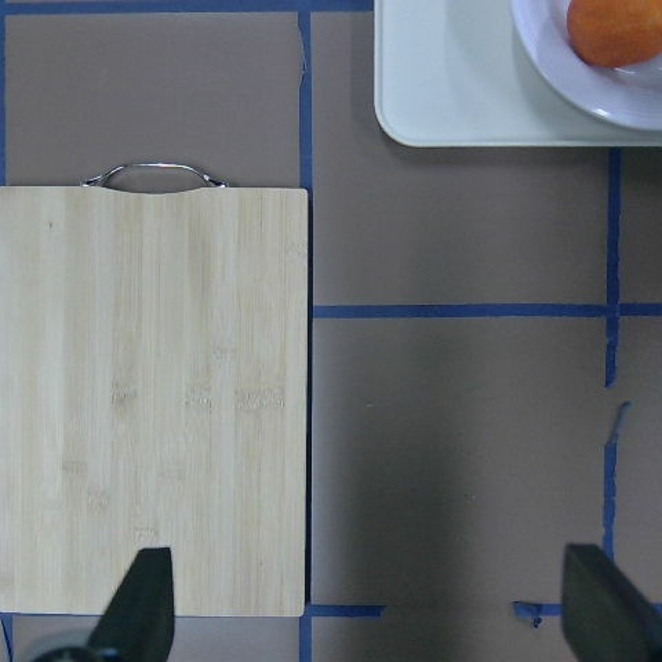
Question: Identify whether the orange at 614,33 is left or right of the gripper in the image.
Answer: right

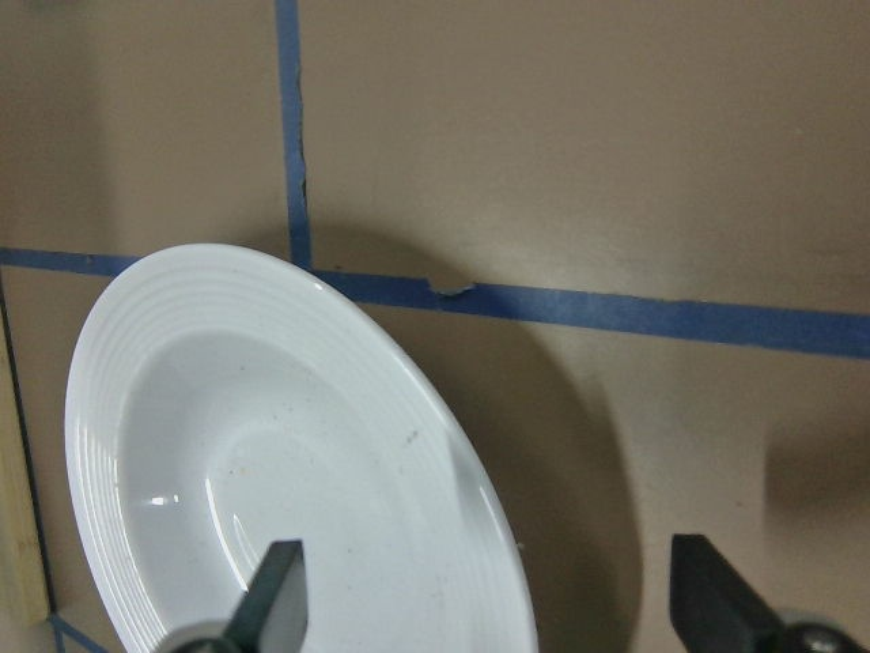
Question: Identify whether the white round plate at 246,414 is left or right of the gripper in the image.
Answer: left

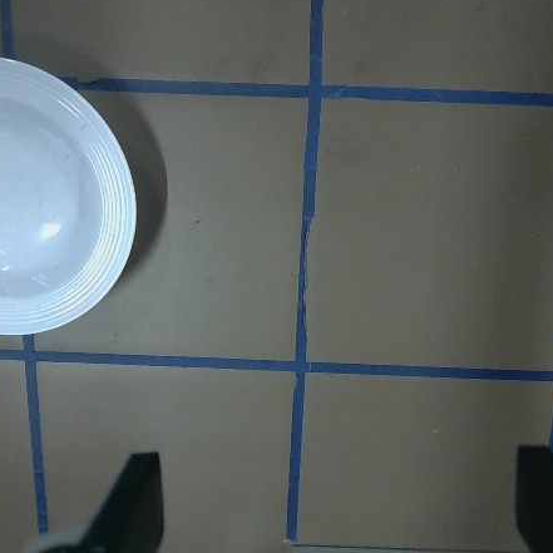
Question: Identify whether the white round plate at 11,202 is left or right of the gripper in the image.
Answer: left

